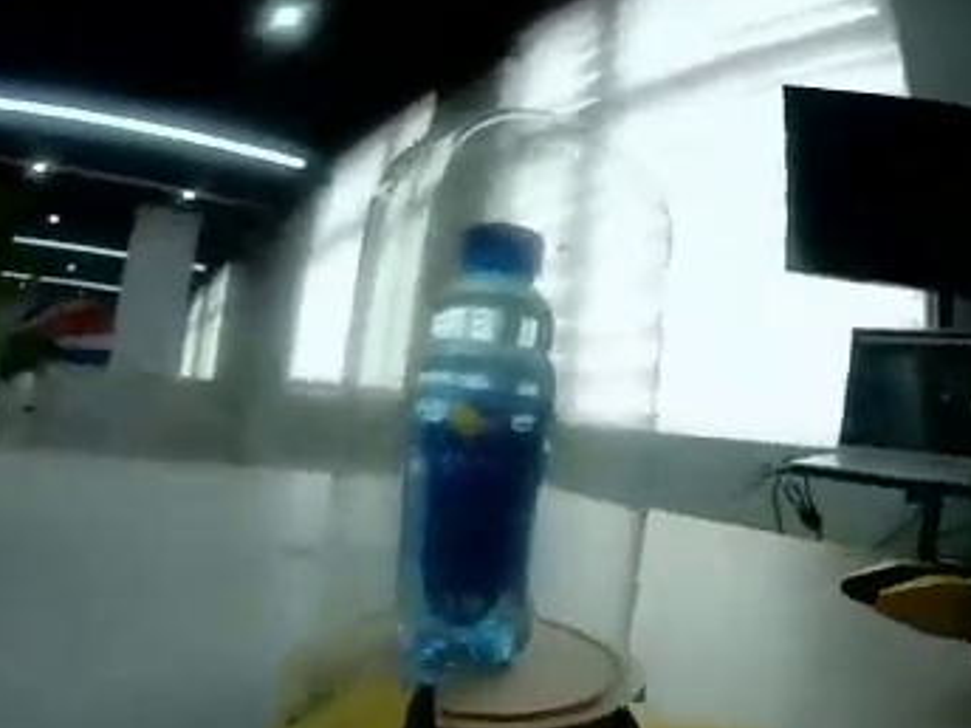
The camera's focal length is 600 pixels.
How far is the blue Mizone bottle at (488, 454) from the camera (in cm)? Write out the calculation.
Real size ≈ 6.1 cm
Edges: (409, 449), (544, 458)
Size in the image = sqrt((544 - 409)^2 + (458 - 449)^2) = 135 px
Depth = focal length * real size / size in the image = 600 * 6.1 / 135 = 27.1 cm
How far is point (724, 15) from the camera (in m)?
1.61
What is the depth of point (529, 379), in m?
0.26
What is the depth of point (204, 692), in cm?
22.1
